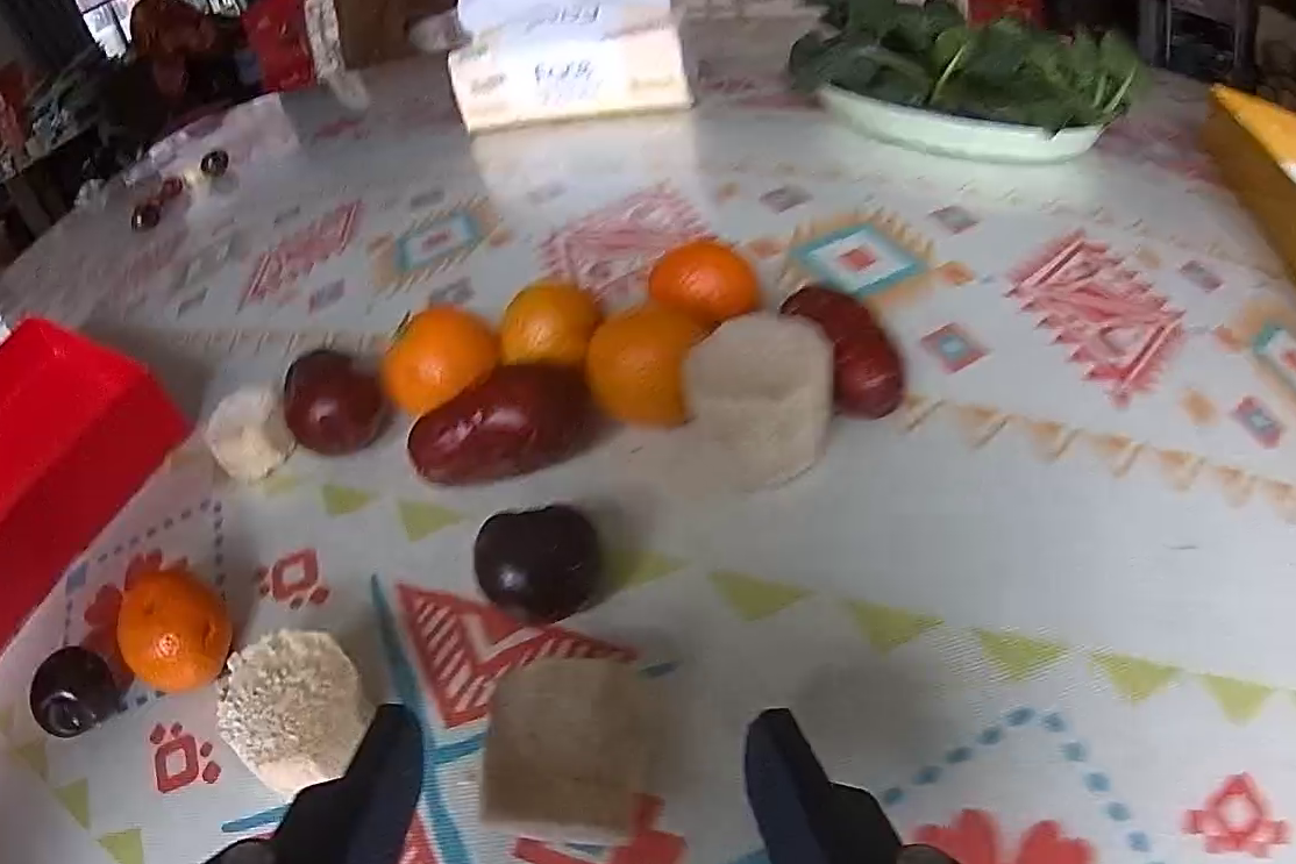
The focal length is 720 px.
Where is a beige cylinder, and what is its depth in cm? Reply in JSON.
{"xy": [761, 397], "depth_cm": 15.0}
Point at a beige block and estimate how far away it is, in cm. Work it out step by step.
Location: (569, 757)
Endpoints: (568, 839), (580, 657)
Size in pixels = √((580 - 568)² + (839 - 657)²) = 182 px
Real size ≈ 3.2 cm
Distance = focal length · real size / size in pixels = 720 · 3.2 / 182 = 12.7 cm
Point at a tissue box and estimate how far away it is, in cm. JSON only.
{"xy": [569, 59], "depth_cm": 33.1}
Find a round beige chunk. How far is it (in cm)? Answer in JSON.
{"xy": [290, 711], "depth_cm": 13.5}
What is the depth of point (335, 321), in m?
0.273
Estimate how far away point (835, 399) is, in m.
0.169
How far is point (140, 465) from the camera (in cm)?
23.6
